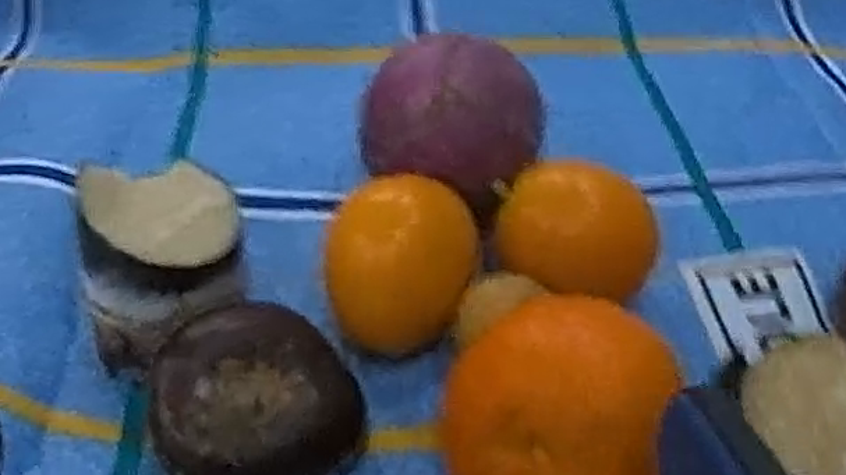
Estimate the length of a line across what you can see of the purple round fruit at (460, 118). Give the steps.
Actual size: about 4.7 cm
Edge pixels: (369, 80), (539, 152)
Size in pixels = sqrt((539 - 369)^2 + (152 - 80)^2) = 185 px
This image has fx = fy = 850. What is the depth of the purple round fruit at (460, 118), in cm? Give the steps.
Depth = focal length * actual size / size in pixels = 850 * 4.7 / 185 = 21.6 cm
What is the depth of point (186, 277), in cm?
17.7
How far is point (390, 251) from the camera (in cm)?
18.3
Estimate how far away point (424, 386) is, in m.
0.186
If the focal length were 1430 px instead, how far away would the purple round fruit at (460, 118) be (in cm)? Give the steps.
Depth = focal length * actual size / size in pixels = 1430 * 4.7 / 185 = 36.3 cm
